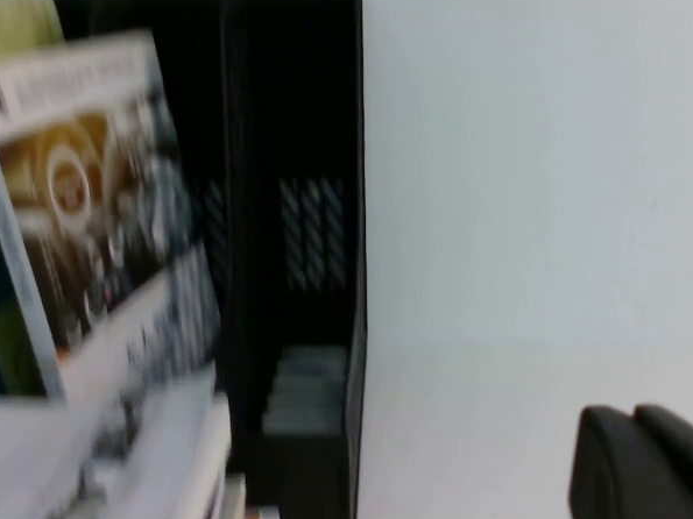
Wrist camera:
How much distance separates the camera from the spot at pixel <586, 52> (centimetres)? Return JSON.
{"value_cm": 51.9}
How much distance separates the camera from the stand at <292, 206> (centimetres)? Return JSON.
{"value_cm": 55.4}
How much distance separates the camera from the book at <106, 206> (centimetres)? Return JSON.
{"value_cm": 42.1}
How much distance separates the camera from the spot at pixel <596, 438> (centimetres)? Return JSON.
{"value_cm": 10.6}
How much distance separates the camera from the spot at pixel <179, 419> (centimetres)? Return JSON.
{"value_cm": 30.9}
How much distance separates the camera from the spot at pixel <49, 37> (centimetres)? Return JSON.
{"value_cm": 46.5}
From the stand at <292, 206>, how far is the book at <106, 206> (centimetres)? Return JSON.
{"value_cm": 16.6}
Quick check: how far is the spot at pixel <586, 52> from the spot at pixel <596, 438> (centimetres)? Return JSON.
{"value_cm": 47.0}
